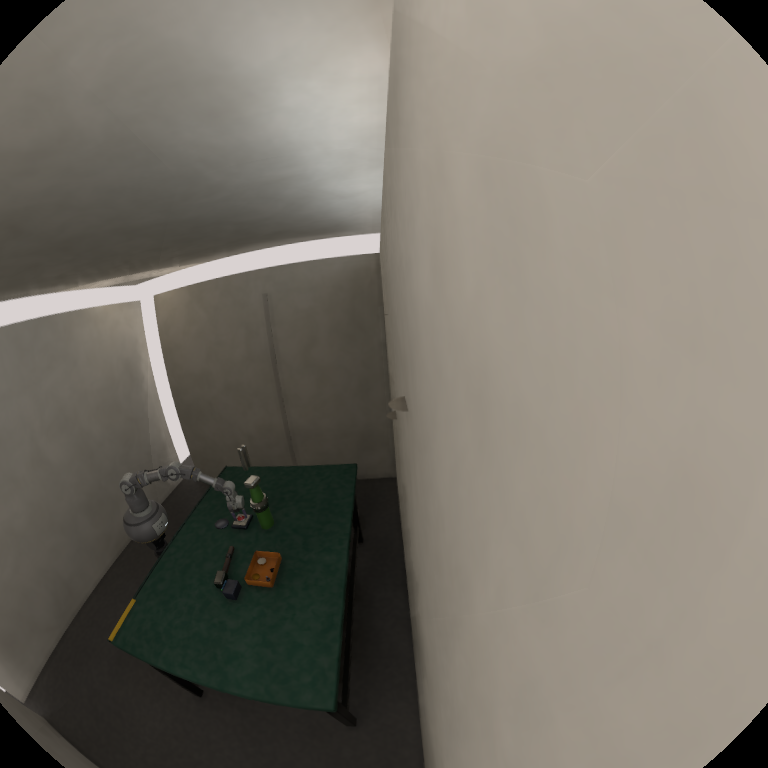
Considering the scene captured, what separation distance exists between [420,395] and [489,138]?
1.106 feet

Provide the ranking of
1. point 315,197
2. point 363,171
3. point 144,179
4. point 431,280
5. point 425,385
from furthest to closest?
1. point 315,197
2. point 363,171
3. point 144,179
4. point 425,385
5. point 431,280

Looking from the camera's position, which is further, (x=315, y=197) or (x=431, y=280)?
(x=315, y=197)

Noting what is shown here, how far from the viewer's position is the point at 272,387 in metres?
2.93

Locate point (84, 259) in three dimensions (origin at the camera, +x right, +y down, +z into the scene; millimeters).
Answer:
(-1922, -799, 1119)

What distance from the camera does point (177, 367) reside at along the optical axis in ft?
9.30

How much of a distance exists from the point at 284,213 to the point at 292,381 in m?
1.71

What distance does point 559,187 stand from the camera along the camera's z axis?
0.174ft

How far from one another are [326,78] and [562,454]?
86.3 cm

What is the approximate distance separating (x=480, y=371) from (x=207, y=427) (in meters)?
3.62

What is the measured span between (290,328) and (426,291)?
269.1cm

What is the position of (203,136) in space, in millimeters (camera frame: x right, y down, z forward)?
(-539, -739, 565)

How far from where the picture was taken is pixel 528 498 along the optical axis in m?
0.09

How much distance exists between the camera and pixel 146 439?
2.68 meters

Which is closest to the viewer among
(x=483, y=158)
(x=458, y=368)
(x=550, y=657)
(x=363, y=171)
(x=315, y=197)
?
(x=550, y=657)

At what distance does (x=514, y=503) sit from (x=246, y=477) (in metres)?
2.31

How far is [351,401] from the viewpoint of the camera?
2989 mm

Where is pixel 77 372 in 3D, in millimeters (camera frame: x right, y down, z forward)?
(-2805, -105, 1728)

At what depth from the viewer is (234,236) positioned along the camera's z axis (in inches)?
73.50

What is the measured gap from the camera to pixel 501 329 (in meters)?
0.11

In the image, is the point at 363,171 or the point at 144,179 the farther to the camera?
the point at 363,171

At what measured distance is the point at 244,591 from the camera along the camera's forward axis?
1.07 meters

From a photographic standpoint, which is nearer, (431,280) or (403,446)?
(431,280)
